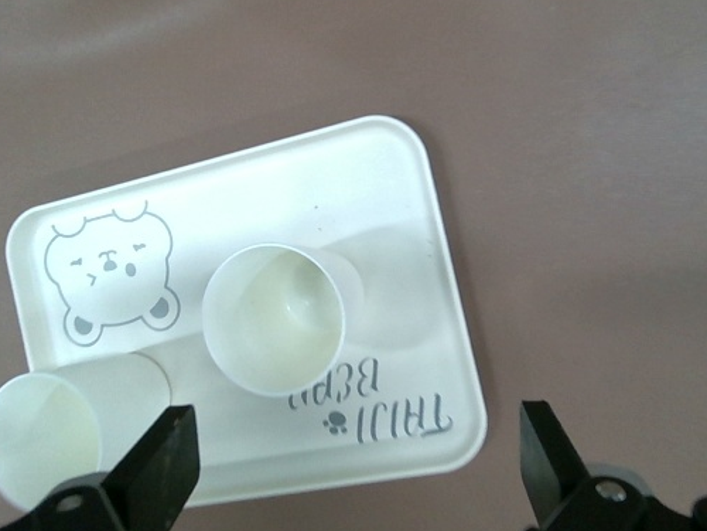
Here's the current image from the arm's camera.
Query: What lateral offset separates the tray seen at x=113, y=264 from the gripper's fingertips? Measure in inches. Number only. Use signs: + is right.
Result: -7.3
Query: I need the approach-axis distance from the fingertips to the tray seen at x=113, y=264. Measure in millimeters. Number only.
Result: 222
